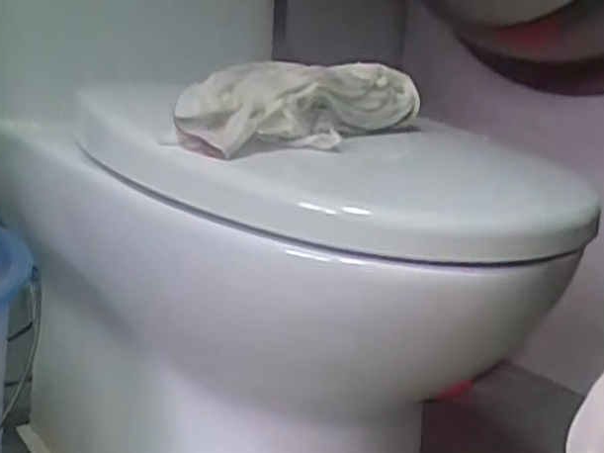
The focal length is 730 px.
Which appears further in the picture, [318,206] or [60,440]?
[60,440]

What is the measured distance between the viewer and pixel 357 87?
1.923 ft

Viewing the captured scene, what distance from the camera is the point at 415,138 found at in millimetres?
627

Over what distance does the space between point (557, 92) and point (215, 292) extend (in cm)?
78.0

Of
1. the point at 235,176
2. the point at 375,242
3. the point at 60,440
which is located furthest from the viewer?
the point at 60,440

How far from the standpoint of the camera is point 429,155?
0.656 m

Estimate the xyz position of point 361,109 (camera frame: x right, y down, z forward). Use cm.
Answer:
(4.6, -9.1, 56.9)

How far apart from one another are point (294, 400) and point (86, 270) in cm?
24.1

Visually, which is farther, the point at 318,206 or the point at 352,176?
the point at 352,176

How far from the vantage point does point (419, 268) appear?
445mm

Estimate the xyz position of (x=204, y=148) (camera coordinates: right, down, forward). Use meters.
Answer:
(-0.068, -0.054, 0.504)

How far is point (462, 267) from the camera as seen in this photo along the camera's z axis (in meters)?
0.444

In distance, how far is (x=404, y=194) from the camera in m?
0.606

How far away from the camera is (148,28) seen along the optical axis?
0.763m

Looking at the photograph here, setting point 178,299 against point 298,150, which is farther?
point 178,299

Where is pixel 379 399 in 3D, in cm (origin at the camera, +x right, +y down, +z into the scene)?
(5.9, 13.2, 55.9)

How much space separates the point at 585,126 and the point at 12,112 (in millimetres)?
803

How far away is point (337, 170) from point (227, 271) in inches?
4.17

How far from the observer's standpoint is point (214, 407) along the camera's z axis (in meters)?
0.605

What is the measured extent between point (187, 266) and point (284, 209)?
0.408ft

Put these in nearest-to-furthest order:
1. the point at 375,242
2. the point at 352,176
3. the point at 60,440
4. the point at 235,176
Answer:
the point at 375,242 → the point at 235,176 → the point at 352,176 → the point at 60,440

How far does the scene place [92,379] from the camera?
2.479ft

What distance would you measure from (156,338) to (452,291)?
0.281 metres
